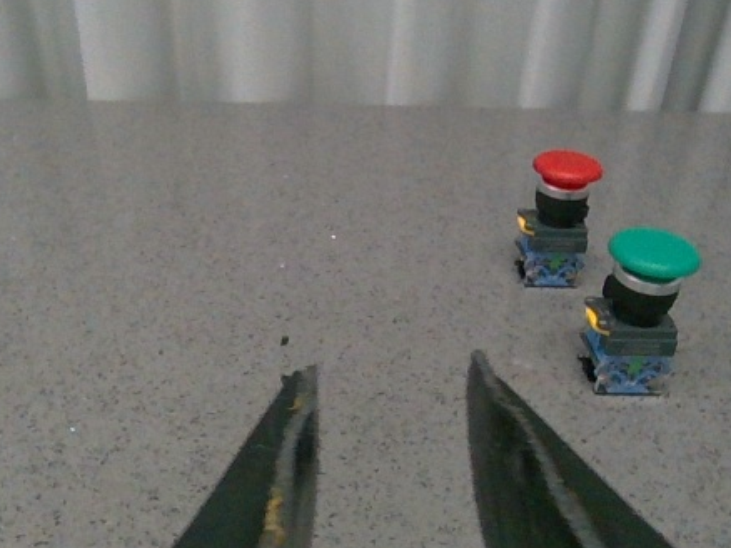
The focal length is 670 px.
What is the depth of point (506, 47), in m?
0.69
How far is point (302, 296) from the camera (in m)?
0.39
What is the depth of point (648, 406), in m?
0.32
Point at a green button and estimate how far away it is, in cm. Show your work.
Position in the image: (648, 253)
Edges: (611, 254), (698, 254)
Apparent size = 698 - 611 = 87 px
Actual size ≈ 3.7 cm
Depth = focal length · actual size / apparent size = 670 · 3.7 / 87 = 28.5 cm
